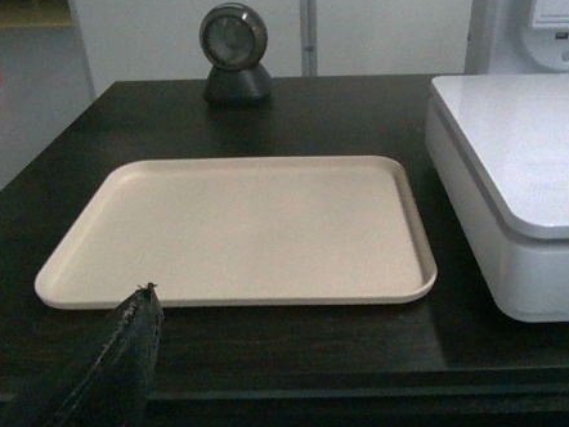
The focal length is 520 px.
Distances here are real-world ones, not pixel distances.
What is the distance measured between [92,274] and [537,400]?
13.32 inches

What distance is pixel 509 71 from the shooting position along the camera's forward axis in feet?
1.97

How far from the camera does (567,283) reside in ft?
1.02

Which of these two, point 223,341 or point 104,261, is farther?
point 104,261

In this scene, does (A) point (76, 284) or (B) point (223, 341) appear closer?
(B) point (223, 341)

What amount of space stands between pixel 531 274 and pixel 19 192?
0.50 meters

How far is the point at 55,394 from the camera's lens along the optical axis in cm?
7.5

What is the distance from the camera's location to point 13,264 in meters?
0.45

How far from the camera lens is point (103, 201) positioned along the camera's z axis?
52.2cm

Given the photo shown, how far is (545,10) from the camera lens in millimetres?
524

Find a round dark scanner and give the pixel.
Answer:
[234,53]

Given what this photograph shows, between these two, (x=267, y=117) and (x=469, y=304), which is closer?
(x=469, y=304)

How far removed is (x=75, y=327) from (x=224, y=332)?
0.11 metres

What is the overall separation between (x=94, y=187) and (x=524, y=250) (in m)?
0.43

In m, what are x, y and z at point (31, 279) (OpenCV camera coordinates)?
(-0.202, 0.053, 0.434)

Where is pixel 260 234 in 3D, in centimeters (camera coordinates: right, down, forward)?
(-2.0, 1.8, 46.1)

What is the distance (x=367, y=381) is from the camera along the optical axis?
0.33 metres

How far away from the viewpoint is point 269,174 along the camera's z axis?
1.821 ft
